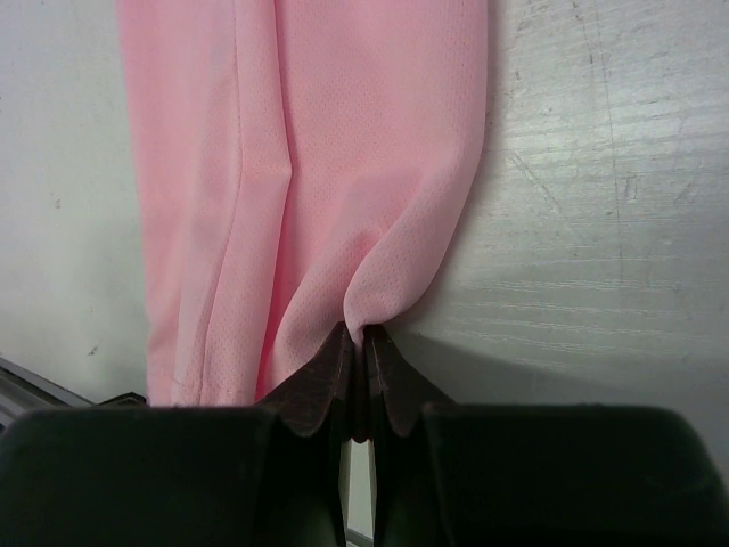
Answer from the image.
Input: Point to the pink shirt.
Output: (343, 171)
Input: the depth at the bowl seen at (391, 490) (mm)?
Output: Not found
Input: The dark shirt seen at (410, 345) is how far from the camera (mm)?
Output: Dark shirt not visible
